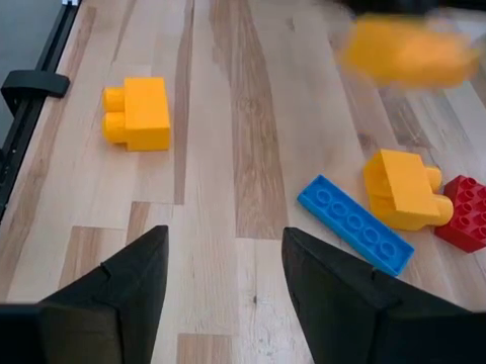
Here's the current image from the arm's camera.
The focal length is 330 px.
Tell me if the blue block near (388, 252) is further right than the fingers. Yes.
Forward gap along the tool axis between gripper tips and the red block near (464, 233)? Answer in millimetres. 145mm.
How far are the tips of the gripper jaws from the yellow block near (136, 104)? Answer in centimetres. 21.2cm.
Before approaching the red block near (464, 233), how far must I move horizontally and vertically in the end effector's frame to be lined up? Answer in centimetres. 21.4cm to the right, then 7.9cm down.
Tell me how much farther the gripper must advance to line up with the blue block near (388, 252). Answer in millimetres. 134mm.
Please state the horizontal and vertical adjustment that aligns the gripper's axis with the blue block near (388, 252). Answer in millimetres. 147mm to the right, then 91mm down.
